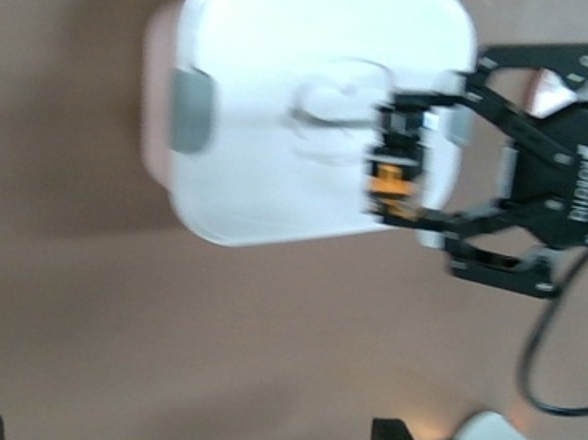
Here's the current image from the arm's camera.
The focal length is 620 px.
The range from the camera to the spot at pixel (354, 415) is 0.938 metres.
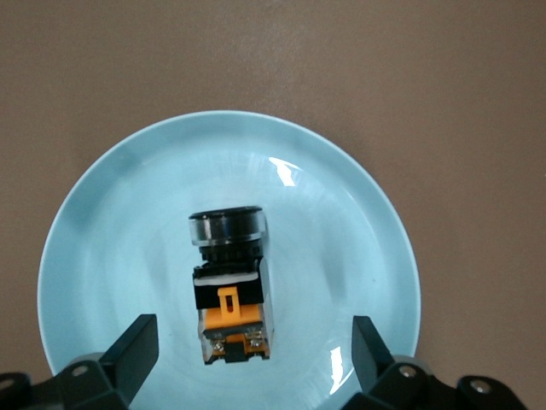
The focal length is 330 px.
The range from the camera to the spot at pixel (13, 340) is 0.185 metres.
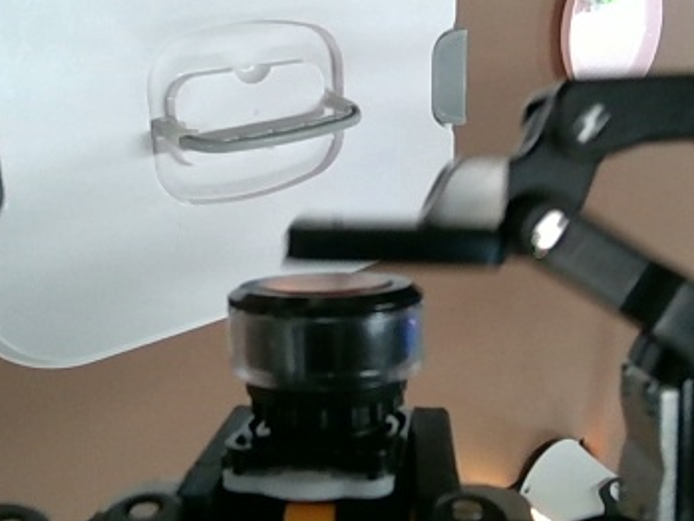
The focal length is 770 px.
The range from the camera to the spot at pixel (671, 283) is 0.145 metres.
